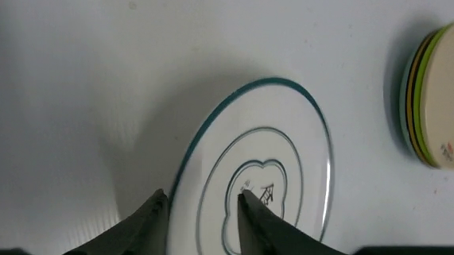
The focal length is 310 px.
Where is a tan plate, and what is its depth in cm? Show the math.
Location: (437, 108)
Edges: (438, 43), (438, 164)
Size in pixels = 164 - 43 = 121 px
Actual size: about 12.0 cm
Depth = focal length * actual size / size in pixels = 310 * 12.0 / 121 = 30.7 cm
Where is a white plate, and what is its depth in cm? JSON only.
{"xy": [262, 142], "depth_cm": 23.3}
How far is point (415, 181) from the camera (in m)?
0.343
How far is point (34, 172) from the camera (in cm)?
16.2
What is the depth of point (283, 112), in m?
0.241
